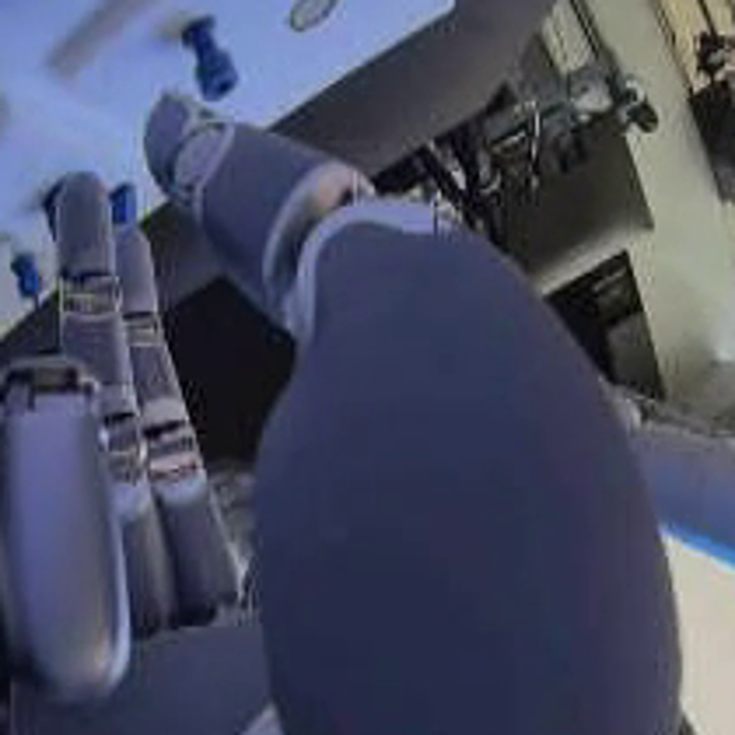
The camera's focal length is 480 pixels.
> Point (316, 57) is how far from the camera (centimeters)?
21.3
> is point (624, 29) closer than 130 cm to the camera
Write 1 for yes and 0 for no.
0
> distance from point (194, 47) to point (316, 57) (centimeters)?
9.8
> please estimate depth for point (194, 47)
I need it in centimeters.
12.9
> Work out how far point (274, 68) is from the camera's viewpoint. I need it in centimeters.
19.4
